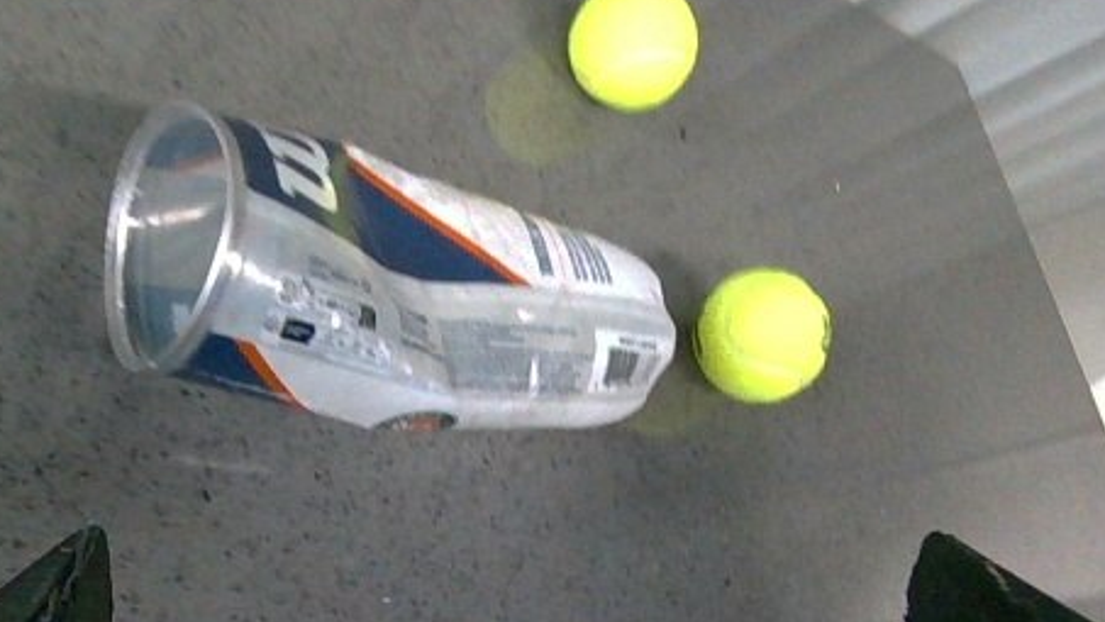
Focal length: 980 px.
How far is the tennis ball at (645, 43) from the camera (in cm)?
50.2
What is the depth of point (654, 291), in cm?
38.4
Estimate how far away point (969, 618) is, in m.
0.090
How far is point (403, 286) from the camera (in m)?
0.287
